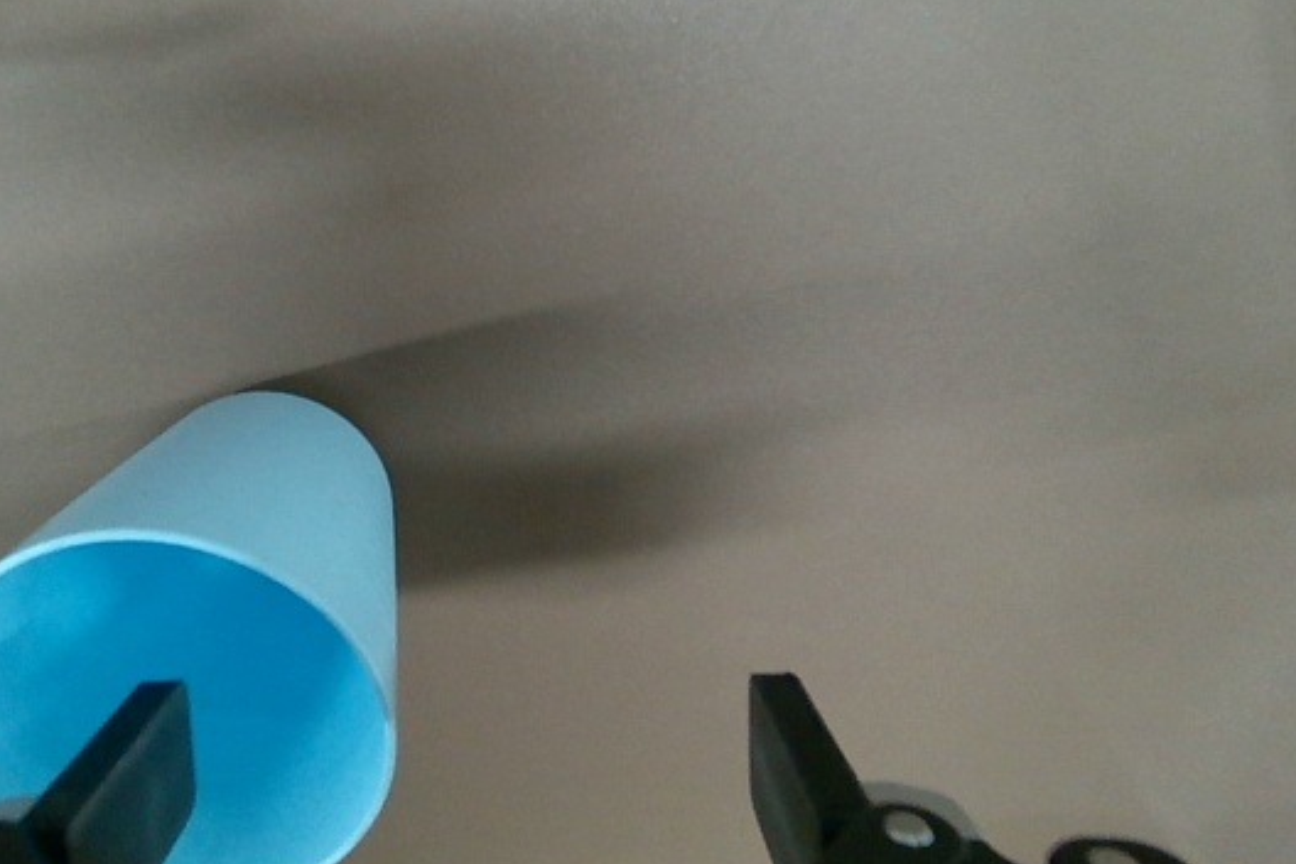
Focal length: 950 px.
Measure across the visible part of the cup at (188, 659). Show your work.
True size ≈ 7.5 cm
Edges: (71, 506), (340, 856)
Size in the image = √((340 − 71)² + (856 − 506)²) = 441 px
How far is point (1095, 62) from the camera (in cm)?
20.4
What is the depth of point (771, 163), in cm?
21.0
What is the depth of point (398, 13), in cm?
19.8
